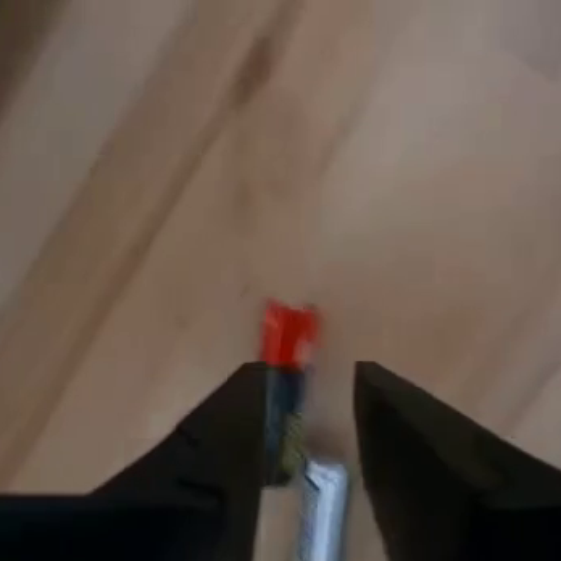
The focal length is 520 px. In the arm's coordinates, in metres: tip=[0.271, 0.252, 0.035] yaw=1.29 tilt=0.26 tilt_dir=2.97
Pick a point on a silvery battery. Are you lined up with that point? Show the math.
Silvery battery: pixel (326, 477)
Going straight down, the gripper lands at: (299, 357)
Gap right in the image ≈ 0.008 m
Gap up in the image ≈ -0.033 m
Image right, in the arm's axes = (cos(yaw), sin(yaw)) = (cos(1.29), sin(1.29)) = (0.277, 0.961)
Image up, in the arm's axes = (-sin(yaw), cos(yaw)) = (-0.961, 0.277)
Move = gap right · image right + gap up · image up = 0.008 · (0.277, 0.961) + (-0.033) · (-0.961, 0.277) = (0.034, -0.001) m
Goal = tip + move = (0.271, 0.252) + (0.034, -0.001) = (0.305, 0.251) m
Length of the move = √(0.034² + (-0.001)²) = 0.034 m
Lined up (within 0.02 m)? 0.034 ≥ 0.02, so no
